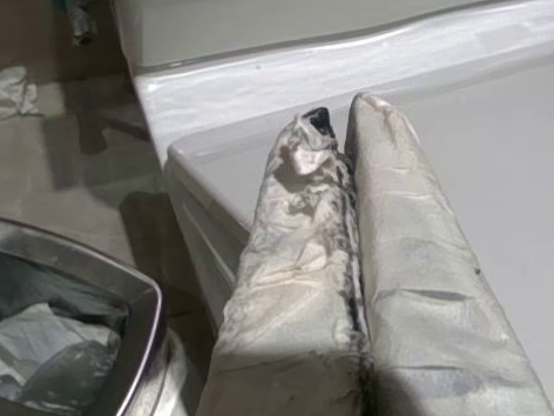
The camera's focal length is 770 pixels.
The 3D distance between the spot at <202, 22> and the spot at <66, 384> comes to 35.5 cm.
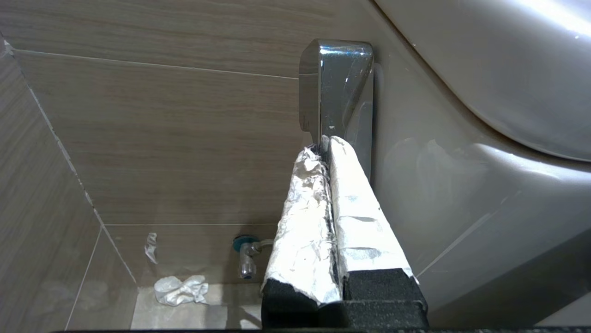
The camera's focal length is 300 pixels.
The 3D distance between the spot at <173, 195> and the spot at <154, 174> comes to 6.7 cm.
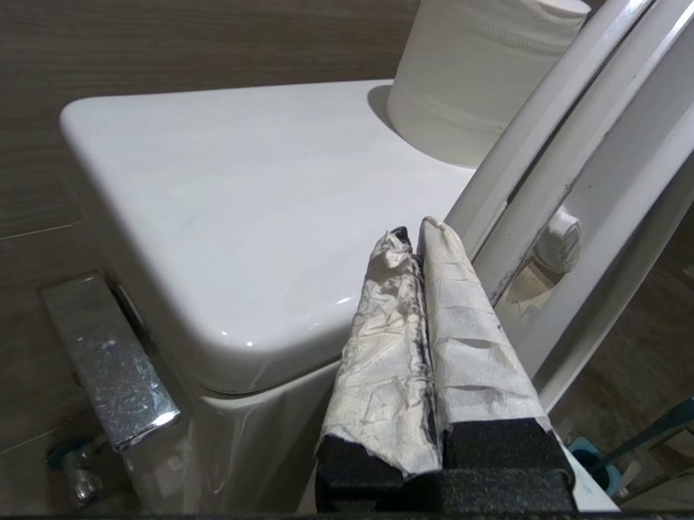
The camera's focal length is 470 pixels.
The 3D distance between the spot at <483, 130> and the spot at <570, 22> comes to 7.4 cm.
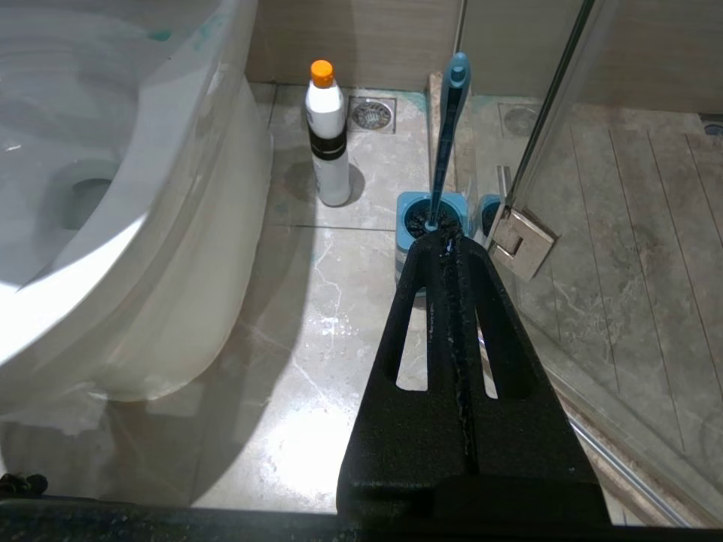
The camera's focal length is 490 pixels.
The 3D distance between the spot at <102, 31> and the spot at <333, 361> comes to 51.0 cm.
